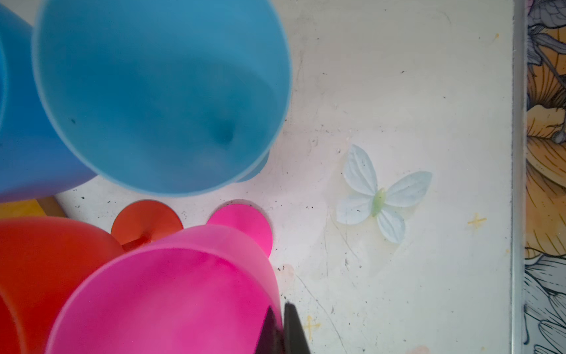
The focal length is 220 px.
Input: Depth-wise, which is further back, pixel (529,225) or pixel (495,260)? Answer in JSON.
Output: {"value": "pixel (529,225)"}
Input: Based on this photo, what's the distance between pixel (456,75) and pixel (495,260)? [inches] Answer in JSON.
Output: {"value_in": 8}
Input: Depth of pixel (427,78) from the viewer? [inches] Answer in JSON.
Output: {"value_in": 10}
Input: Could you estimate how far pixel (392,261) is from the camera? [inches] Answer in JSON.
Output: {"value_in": 10}
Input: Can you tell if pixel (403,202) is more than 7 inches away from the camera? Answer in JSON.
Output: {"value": true}
